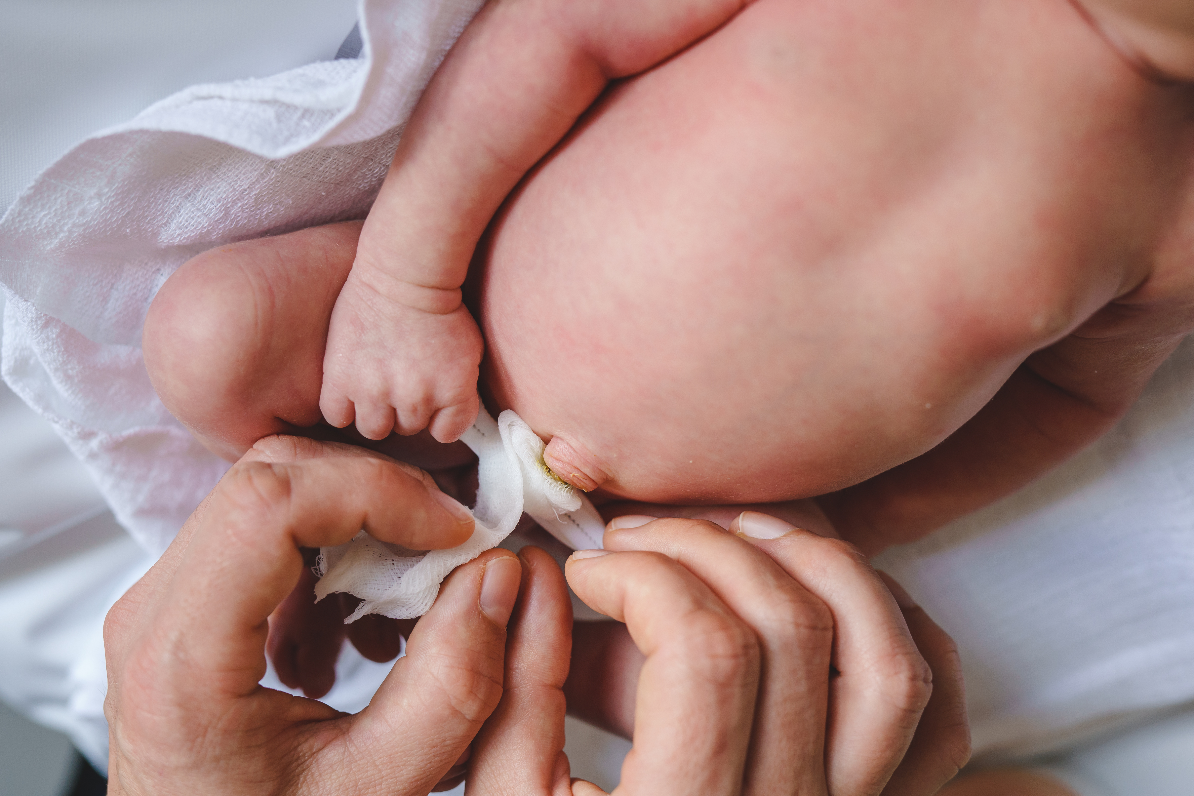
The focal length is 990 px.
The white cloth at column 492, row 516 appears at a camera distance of 8 in.
